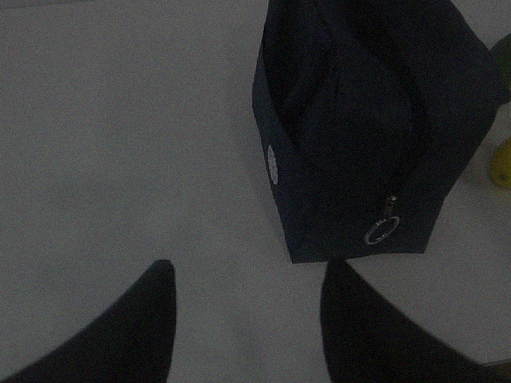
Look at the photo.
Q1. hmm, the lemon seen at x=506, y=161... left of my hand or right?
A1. right

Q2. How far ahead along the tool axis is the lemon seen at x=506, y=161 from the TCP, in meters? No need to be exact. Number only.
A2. 0.28

